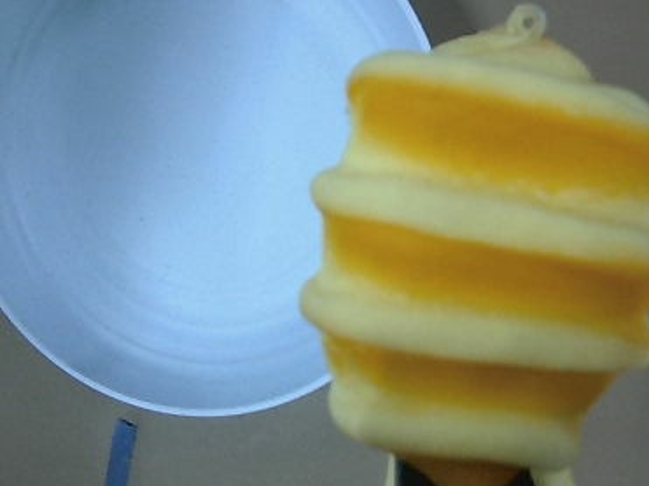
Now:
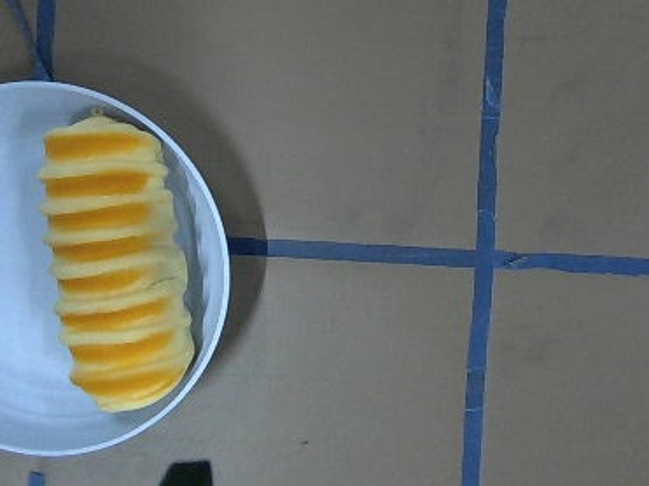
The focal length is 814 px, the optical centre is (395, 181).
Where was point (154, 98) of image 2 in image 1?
out of view
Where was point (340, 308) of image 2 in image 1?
hidden
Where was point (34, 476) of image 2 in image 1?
[123, 427]
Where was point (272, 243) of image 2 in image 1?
hidden
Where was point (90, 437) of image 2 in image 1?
[205, 395]
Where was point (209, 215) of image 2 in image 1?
hidden
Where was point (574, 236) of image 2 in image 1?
out of view
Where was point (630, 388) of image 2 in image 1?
out of view
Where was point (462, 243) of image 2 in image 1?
out of view
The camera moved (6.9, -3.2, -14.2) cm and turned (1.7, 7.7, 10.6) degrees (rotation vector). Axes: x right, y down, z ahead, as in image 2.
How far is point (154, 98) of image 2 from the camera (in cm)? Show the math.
Match in image 1: out of view, so can't triangulate
Depth by eye ≈ 44.3 cm
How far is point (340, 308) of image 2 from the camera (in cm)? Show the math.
Match in image 1: hidden, so can't triangulate
Depth by eye ≈ 44.9 cm
